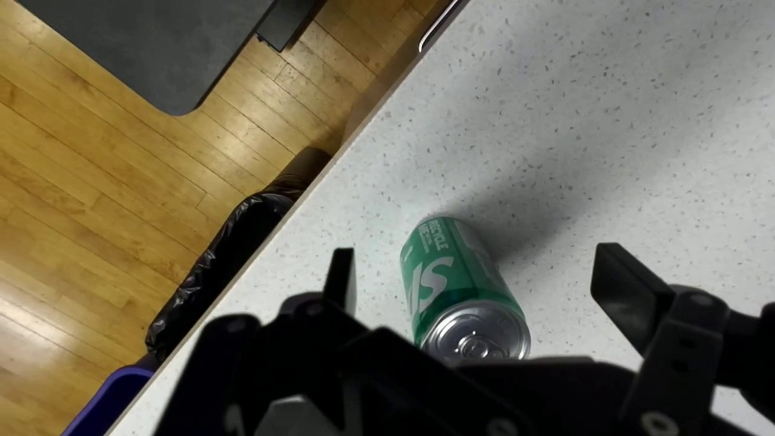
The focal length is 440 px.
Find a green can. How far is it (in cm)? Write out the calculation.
Position in the image: (453, 266)
Opposite edges: (406, 301), (504, 282)
Apparent span = √((504 - 406)² + (301 - 282)²) = 100 px
Real span ≈ 5.3 cm
Distance from the camera = focal length × real span / apparent span = 440 × 5.3 / 100 = 23.3 cm
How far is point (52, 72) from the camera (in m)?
1.064
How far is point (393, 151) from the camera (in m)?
0.280
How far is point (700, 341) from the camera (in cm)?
9.5
